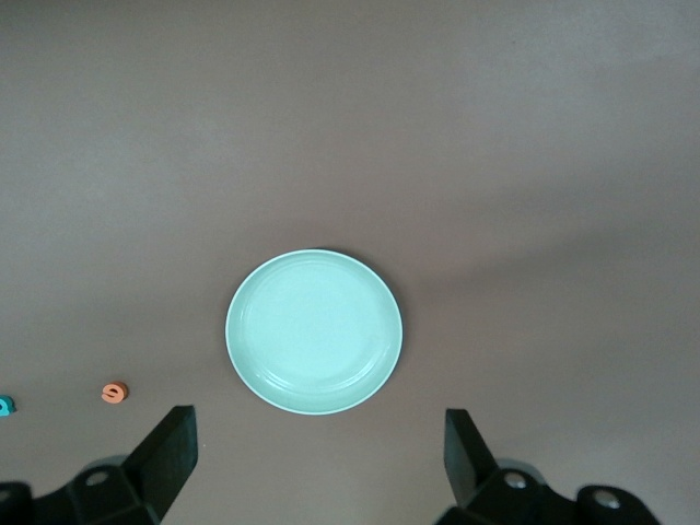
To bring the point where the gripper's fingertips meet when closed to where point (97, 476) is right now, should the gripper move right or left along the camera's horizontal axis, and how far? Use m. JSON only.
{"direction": "left", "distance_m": 0.053}

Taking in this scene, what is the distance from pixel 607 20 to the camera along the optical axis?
428 mm

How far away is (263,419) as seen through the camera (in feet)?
1.724

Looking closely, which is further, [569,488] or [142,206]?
[569,488]

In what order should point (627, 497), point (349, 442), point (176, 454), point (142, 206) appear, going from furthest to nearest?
point (349, 442)
point (142, 206)
point (176, 454)
point (627, 497)

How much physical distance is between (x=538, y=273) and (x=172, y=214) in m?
0.420

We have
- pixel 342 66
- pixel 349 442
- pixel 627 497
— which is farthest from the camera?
pixel 349 442

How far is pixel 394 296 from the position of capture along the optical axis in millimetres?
491

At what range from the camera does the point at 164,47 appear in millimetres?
426

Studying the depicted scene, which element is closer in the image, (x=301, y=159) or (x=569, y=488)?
(x=301, y=159)

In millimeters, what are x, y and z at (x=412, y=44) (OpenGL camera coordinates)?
(61, 225, -430)

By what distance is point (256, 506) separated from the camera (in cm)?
55.6

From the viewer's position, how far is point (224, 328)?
1.632ft

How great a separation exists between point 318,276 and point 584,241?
30.6 cm

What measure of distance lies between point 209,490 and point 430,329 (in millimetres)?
358

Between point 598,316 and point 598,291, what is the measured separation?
3.2 centimetres

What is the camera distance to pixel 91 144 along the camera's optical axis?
0.446 m

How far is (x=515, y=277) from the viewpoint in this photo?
1.604ft

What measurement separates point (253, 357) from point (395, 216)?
0.233 metres

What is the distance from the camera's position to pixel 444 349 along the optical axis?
508 mm

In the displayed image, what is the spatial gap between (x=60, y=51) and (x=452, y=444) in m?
0.515

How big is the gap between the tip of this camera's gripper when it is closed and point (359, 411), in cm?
38.3

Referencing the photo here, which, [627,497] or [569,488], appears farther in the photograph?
[569,488]

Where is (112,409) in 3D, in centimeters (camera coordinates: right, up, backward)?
(-29.8, -18.0, -51.9)

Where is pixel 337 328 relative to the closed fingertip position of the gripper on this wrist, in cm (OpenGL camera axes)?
(-0.7, -1.6, -33.2)

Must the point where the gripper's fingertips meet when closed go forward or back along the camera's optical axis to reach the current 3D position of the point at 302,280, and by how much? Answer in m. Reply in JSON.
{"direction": "forward", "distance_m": 0.317}

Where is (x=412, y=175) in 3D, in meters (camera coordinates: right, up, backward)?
(0.065, 0.096, -0.460)
